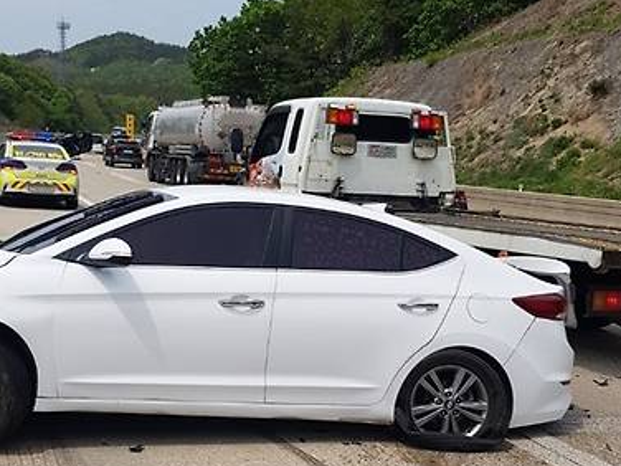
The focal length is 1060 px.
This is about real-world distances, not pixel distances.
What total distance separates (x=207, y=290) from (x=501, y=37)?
132 ft

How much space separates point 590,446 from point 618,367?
2704mm

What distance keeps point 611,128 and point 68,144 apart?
3538 centimetres

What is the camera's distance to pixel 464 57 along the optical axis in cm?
4526

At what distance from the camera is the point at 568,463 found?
6.24 metres

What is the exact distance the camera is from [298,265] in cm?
624

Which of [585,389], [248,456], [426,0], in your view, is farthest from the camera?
[426,0]

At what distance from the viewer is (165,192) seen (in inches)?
259

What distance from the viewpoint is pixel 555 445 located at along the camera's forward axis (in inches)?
260

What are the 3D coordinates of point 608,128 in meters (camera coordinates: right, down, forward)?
(8.77, -3.09, 31.49)

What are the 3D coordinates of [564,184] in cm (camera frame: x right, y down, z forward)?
(707, -136, 2985)

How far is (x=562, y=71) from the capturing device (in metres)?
36.3

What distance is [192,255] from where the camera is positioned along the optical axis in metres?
6.14

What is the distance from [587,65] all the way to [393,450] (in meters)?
31.0

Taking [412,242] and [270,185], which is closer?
[412,242]

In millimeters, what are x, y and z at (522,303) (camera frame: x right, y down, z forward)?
(1286, 425, 6483)

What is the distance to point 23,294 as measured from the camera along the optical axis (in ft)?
18.9

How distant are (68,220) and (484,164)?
97.9 feet

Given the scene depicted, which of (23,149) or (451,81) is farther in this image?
(451,81)

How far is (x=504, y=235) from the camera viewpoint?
9.39 m

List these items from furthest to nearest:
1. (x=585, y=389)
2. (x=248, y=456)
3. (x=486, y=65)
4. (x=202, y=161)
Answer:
(x=486, y=65), (x=202, y=161), (x=585, y=389), (x=248, y=456)

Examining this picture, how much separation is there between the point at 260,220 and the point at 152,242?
656 mm

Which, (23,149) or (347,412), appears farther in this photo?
(23,149)
